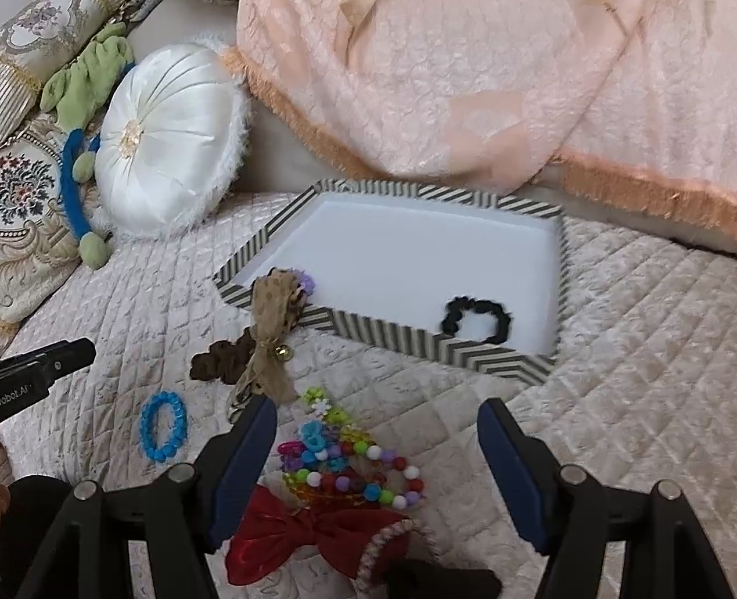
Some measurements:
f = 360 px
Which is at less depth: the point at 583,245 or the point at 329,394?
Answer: the point at 329,394
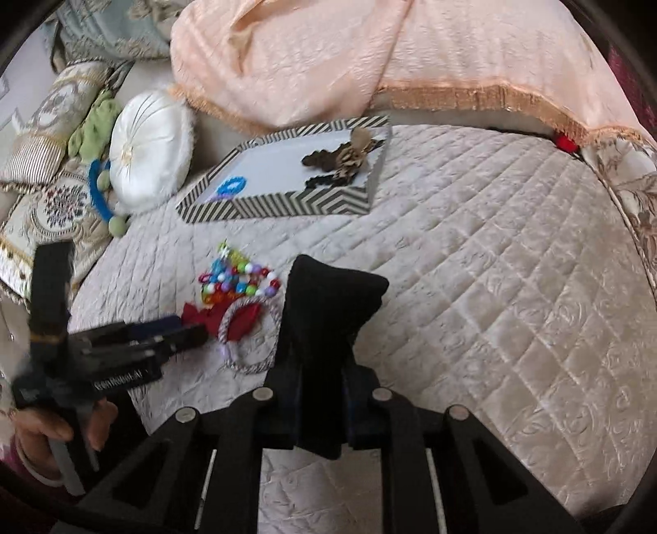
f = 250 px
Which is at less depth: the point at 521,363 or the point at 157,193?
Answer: the point at 521,363
